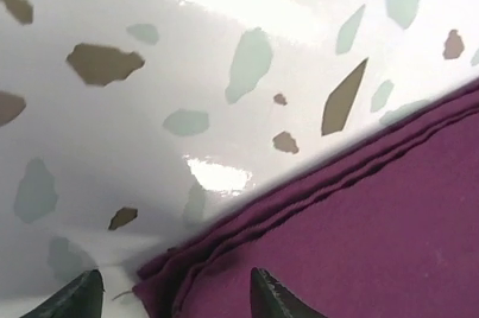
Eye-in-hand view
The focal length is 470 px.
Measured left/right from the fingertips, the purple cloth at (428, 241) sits 10.7 cm right.
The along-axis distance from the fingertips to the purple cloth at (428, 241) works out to 3.9 cm.
